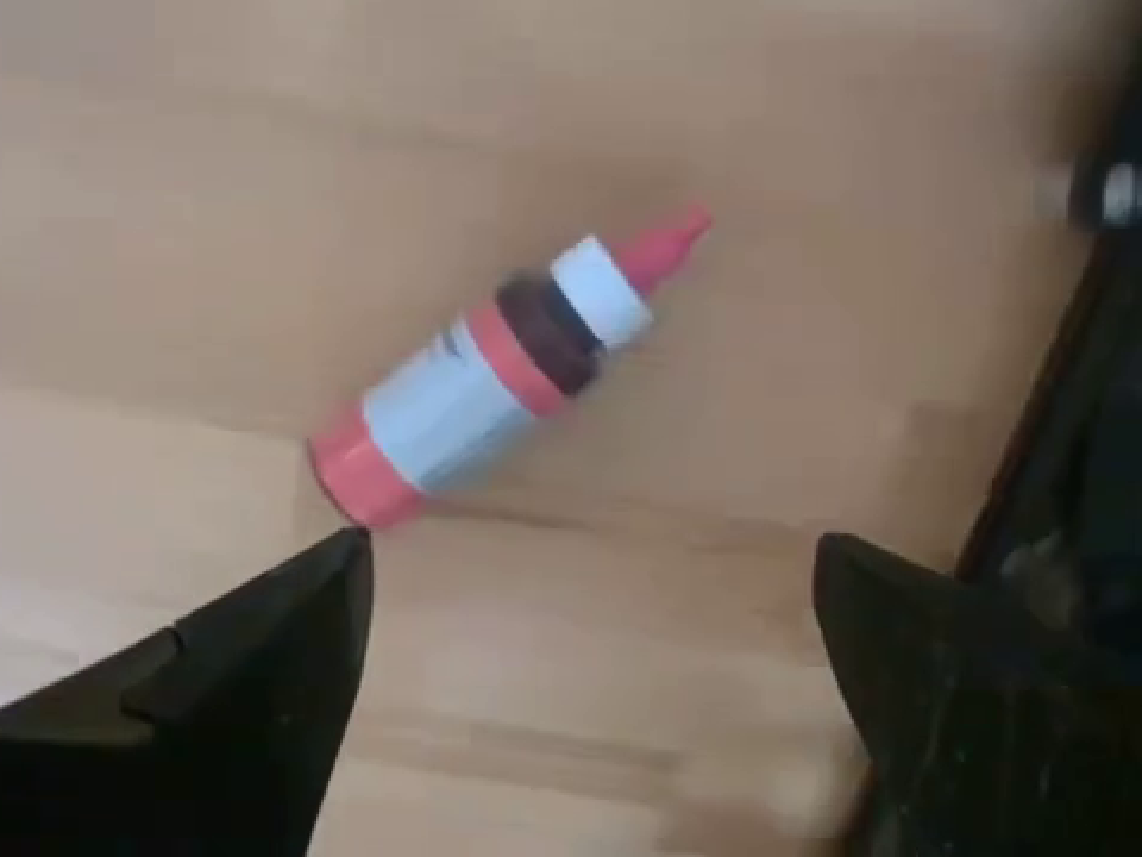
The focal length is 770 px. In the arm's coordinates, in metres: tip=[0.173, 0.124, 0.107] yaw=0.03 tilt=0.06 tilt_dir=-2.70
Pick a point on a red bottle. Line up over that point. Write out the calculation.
Red bottle: at (486, 370)
Where the gripper would land: (594, 360)
Error right in the picture ≈ -0.027 m
Error up in the picture ≈ -0.002 m
Picture right, in the arm's axes = (cos(yaw), sin(yaw)) = (cos(0.03), sin(0.03)) = (1.000, 0.030)
Picture up, in the arm's axes = (-sin(yaw), cos(yaw)) = (-0.030, 1.000)
Move = error right · picture right + error up · picture up = -0.027 · (1.000, 0.030) + (-0.002) · (-0.030, 1.000) = (-0.027, -0.003) m
New position = tip + move = (0.173, 0.124) + (-0.027, -0.003) = (0.146, 0.121) m
Distance to move = √((-0.027)² + (-0.003)²) = 0.027 m
Lined up to begin with (within 0.02 m)? 0.027 ≥ 0.02, so no
